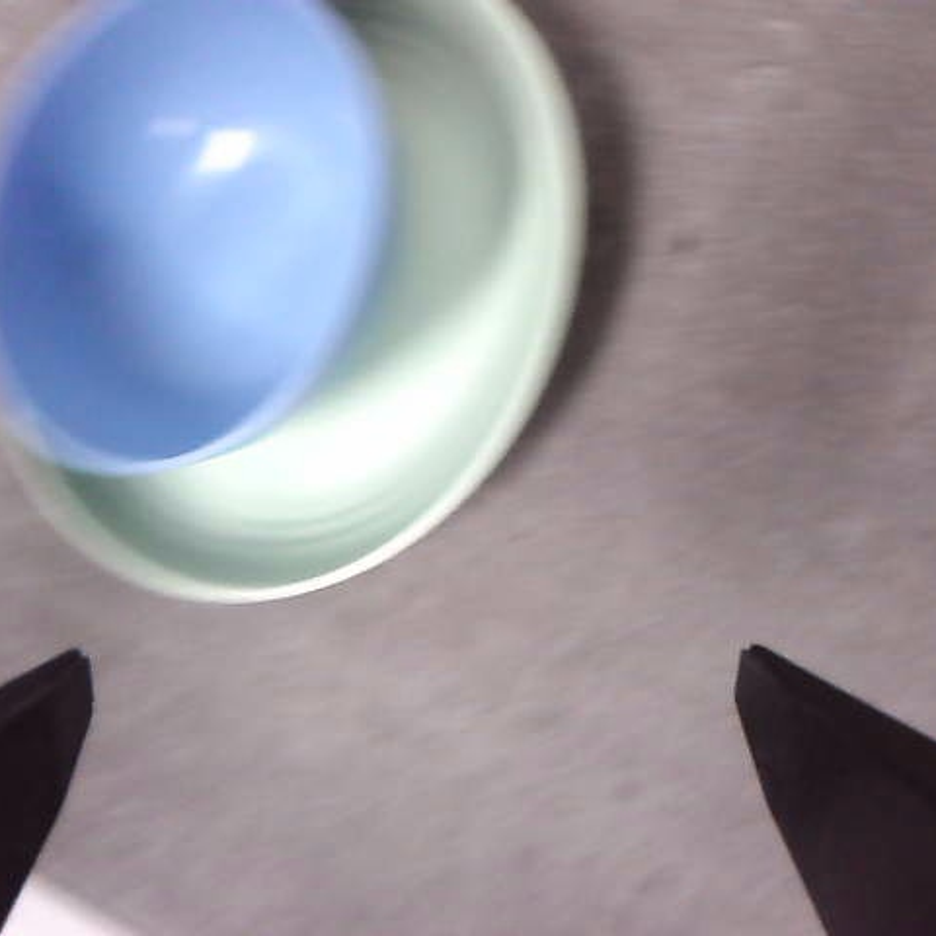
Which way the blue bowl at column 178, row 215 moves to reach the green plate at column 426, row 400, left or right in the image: right.
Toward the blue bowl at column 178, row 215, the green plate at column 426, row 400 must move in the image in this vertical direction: up.
